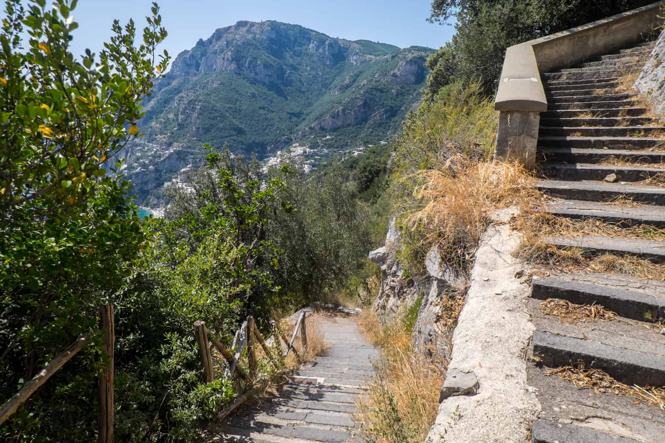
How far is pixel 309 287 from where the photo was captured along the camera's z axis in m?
13.0

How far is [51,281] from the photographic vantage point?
7.16ft

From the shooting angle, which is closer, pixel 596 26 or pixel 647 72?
pixel 647 72

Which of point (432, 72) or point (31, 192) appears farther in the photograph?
point (432, 72)

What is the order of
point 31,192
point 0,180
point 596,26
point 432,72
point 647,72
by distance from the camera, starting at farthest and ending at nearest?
point 432,72 > point 596,26 > point 647,72 > point 31,192 > point 0,180

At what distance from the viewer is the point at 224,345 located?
4.62 m

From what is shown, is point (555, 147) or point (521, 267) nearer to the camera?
point (521, 267)

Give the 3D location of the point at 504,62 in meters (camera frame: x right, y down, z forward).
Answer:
(3.17, -2.93, 6.18)

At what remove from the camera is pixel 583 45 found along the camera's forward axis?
7.89 meters

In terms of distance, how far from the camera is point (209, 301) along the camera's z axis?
4109 millimetres

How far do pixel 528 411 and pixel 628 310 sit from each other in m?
1.20

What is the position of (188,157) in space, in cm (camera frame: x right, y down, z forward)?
(-2864, -1283, 6681)

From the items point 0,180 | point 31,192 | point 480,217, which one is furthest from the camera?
point 480,217

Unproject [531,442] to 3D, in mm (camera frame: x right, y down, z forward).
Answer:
(1016, 1131, 1714)

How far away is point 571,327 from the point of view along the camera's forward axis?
2.33 m

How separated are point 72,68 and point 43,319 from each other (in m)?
1.90

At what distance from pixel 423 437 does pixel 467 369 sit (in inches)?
31.1

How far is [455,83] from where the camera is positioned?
33.3 feet

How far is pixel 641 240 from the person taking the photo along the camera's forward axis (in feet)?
9.94

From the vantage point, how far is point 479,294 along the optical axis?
286 cm

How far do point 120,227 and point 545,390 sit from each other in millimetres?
2855

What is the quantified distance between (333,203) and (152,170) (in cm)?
5911

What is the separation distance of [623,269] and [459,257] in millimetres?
1477
